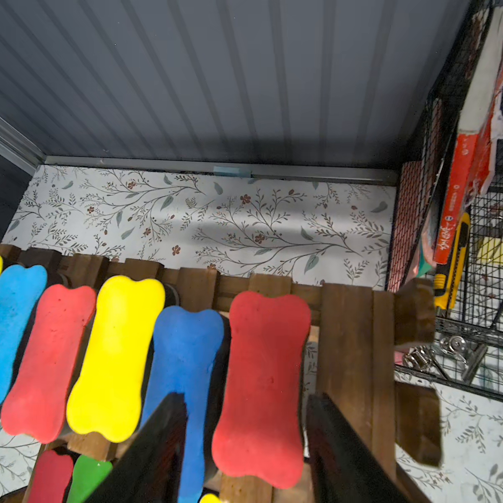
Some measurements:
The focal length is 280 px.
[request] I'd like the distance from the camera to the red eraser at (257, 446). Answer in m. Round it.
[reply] Approximately 0.11 metres
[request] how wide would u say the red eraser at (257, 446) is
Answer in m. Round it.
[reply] Approximately 0.03 metres
